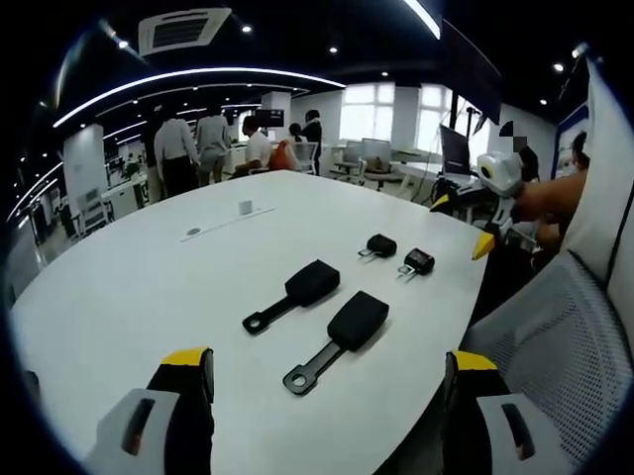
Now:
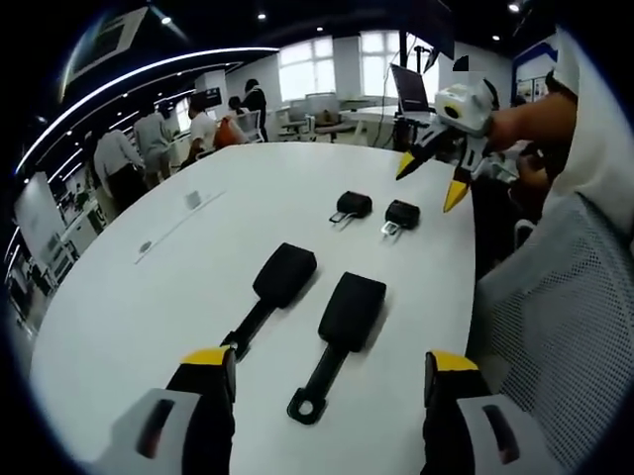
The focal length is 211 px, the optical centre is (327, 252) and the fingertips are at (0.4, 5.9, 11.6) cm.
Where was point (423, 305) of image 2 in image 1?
[417, 332]
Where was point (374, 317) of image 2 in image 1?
[375, 329]
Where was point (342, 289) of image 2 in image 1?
[354, 302]
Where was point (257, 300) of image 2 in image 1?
[285, 295]
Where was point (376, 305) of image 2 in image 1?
[379, 320]
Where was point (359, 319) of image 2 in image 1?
[363, 324]
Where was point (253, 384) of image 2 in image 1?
[261, 354]
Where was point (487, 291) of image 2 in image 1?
[476, 336]
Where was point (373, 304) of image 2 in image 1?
[376, 318]
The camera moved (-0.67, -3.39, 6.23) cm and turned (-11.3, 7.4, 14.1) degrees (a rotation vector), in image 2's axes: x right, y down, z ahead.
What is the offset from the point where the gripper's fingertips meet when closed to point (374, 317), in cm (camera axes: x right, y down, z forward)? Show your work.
In image 1: (375, 329)
Lens distortion: small
Without the rotation = (375, 329) rotated by (11.3, -7.4, -14.1) degrees = (357, 274)
Parallax in y = 274 − 317 = -43 px
Pixels from centre = 274 − 252 = 22 px
Depth = (focal length × move down − pixels from centre × move ahead) / parallax = (211 × (-3.39) − 22 × 6.23) / (-43) = (-715.29 − 137.06) / (-43) = -852.35 / (-43) = 19.8 cm
Right of the camera ≈ 4.7 cm
Down from the camera ≈ 6.4 cm
From the fingertips = (right, down, depth) − fingertips = (4.7, 6.4, 19.8) − (0.4, 5.9, 11.6) = (4.3, 0.5, 8.2) cm
Between the fingers? no
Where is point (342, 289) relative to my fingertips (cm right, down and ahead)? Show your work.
In image 1: (354, 302)
Lens distortion: small
Without the rotation = (354, 302) rotated by (11.3, -7.4, -14.1) degrees = (332, 255)
Parallax in y = 255 − 289 = -34 px
Pixels from centre = 255 − 252 = 3 px
Depth = (focal length × move down − pixels from centre × move ahead) / parallax = (211 × (-3.39) − 3 × 6.23) / (-34) = (-715.29 − 18.69) / (-34) = -733.98 / (-34) = 21.6 cm
Right of the camera = (x − centre x) × depth / focal length = (342 − 327) × 21.6 / 211 = 1.5 cm
Down from the camera = (y − centre y) × depth / focal length = (289 − 252) × 21.6 / 211 = 3.8 cm
From the fingertips = (right, down, depth) − fingertips = (1.5, 3.8, 21.6) − (0.4, 5.9, 11.6) = (1.1, -2.1, 10.0) cm
Between the fingers? no
